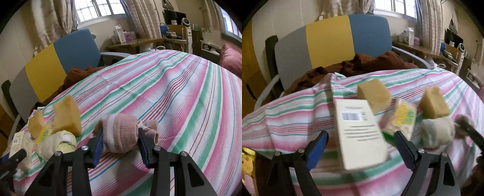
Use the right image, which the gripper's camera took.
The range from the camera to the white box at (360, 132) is 3.9 in.
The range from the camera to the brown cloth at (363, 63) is 19.6 in.
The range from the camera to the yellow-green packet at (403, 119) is 5.9 in.
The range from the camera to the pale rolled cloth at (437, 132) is 4.2 in.
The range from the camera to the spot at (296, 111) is 8.0 in.
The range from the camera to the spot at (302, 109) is 8.4 in.
